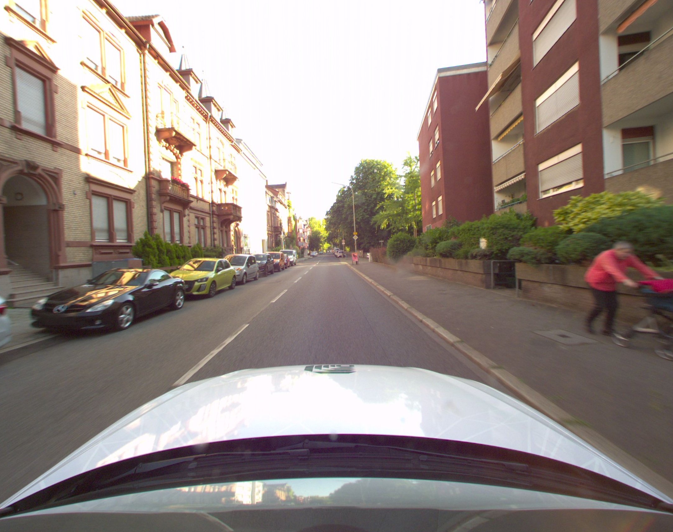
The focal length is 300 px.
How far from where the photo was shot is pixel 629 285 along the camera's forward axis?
4.22 meters

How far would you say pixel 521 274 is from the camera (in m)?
8.02

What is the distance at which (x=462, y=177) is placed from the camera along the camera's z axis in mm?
22485

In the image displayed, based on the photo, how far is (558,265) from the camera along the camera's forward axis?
22.0ft

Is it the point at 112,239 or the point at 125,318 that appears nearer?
the point at 125,318

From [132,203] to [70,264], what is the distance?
4.91 m

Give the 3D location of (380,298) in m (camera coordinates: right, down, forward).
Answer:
(1.40, 1.01, 9.94)

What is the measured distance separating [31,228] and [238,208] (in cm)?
1856

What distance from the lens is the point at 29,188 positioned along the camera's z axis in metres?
10.8

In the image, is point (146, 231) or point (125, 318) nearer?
point (125, 318)

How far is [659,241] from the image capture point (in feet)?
16.0

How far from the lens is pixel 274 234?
53.7 m

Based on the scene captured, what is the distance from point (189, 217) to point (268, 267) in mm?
6772

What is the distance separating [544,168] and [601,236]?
8765mm

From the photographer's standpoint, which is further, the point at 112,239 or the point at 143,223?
the point at 143,223

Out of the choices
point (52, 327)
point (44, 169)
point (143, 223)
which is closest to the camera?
point (52, 327)

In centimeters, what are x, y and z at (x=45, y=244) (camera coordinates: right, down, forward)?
(-1081, -78, 1088)

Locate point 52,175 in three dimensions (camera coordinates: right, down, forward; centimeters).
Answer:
(-1049, -328, 1067)

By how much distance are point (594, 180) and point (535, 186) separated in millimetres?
3862

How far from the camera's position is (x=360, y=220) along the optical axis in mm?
54972

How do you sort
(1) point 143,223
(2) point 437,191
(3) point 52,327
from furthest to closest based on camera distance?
(2) point 437,191 > (1) point 143,223 > (3) point 52,327

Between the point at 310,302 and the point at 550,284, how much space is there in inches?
236

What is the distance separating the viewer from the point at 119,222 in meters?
14.5
